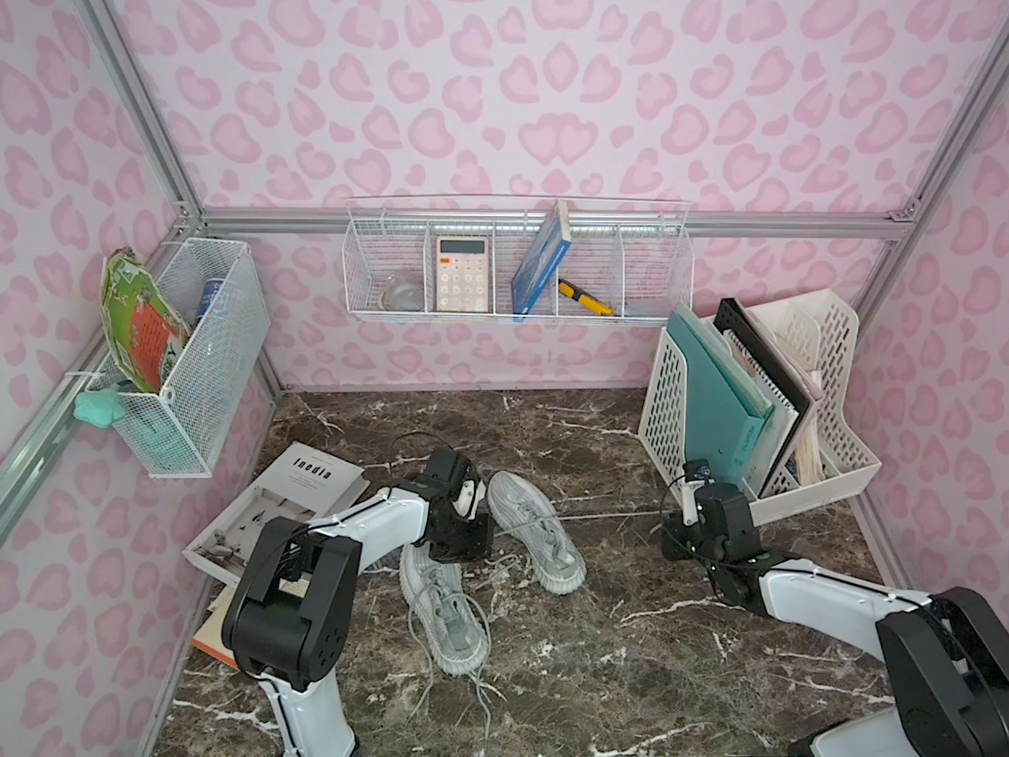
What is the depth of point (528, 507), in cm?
98.5
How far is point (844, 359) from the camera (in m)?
1.011
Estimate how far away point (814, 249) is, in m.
1.035
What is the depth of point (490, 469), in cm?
109.9
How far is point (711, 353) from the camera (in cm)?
84.3
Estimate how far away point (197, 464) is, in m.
0.802
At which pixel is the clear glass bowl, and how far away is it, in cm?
(401, 297), 95.8 cm
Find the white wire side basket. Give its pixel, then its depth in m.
(183, 430), 0.745 m
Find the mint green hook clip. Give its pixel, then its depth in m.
(101, 408), 0.639 m
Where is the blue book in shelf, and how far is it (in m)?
(543, 257), 0.903 m
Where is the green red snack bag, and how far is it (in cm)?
(144, 330), 76.6 cm
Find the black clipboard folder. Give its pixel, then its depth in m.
(731, 317), 0.910 m
